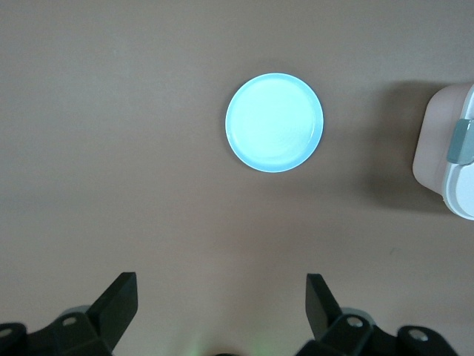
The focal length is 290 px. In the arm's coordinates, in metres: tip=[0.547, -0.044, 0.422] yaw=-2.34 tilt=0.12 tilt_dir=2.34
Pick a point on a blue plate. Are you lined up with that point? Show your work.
Blue plate: at (274, 118)
Spot straight below the gripper: (235, 168)
Error right in the picture ≈ 0.079 m
Error up in the picture ≈ 0.097 m
Picture right, in the arm's axes = (cos(yaw), sin(yaw)) = (cos(-2.34), sin(-2.34)) = (-0.696, -0.718)
Picture up, in the arm's axes = (-sin(yaw), cos(yaw)) = (0.718, -0.696)
Move = error right × picture right + error up × picture up = 0.079 × (-0.696, -0.718) + 0.097 × (0.718, -0.696) = (0.015, -0.124) m
New position = tip + move = (0.547, -0.044) + (0.015, -0.124) = (0.562, -0.168) m
Length of the move = √(0.015² + (-0.124)²) = 0.125 m
Lined up (within 0.02 m)? 0.125 ≥ 0.02, so no
